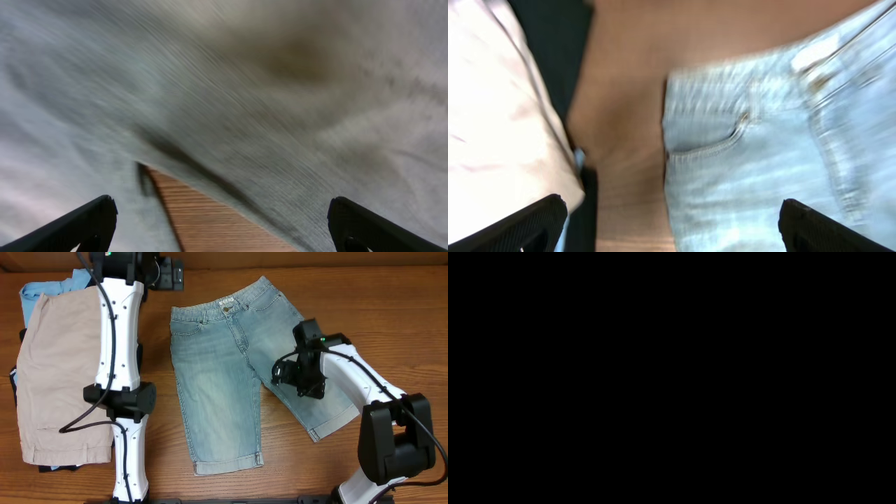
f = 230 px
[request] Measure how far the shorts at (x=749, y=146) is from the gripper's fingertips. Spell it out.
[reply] twenty-two centimetres
